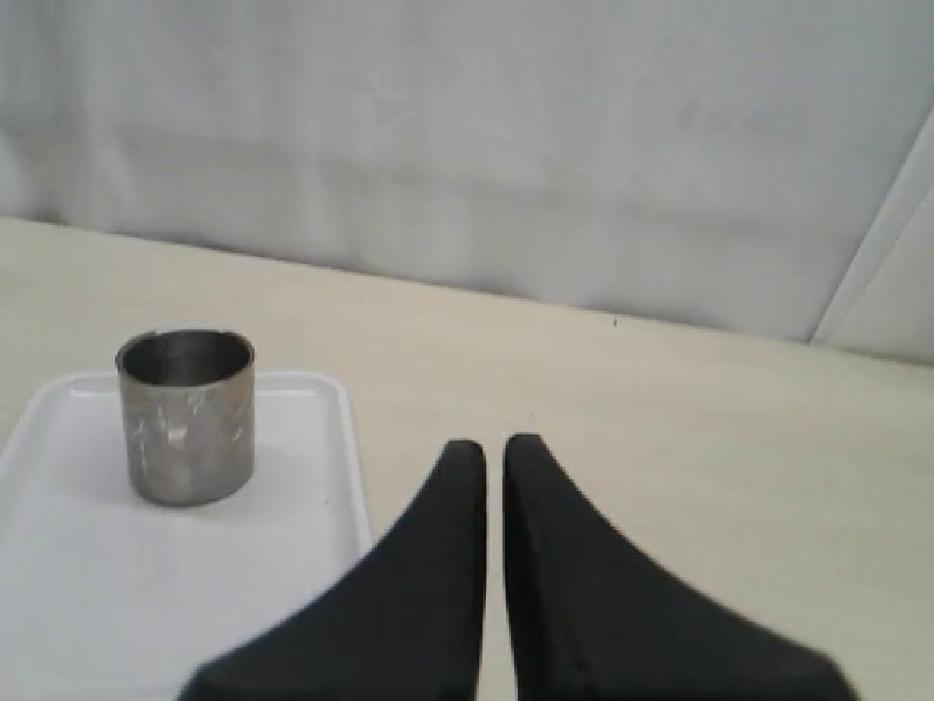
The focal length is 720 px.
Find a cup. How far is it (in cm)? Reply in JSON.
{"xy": [187, 416], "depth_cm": 38.7}
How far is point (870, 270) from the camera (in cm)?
69.0
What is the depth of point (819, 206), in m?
0.68
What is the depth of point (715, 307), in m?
0.73
